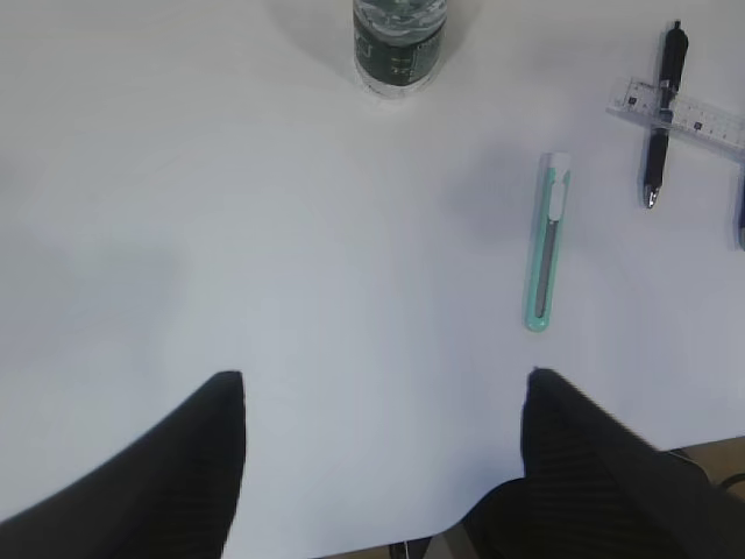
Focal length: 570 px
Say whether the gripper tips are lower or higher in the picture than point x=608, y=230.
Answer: lower
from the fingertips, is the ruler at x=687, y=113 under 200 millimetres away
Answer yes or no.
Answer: no
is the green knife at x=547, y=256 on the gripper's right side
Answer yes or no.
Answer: yes
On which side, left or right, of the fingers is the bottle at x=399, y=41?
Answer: right
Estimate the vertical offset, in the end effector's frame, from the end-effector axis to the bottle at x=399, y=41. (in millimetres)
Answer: up by 72 millimetres
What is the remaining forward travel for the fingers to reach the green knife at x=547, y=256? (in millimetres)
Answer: 275 millimetres
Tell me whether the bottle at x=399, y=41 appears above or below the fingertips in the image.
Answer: above
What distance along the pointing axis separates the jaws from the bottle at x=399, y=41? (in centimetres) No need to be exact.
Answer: 27 centimetres
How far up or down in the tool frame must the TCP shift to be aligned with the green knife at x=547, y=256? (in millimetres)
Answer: down by 69 millimetres
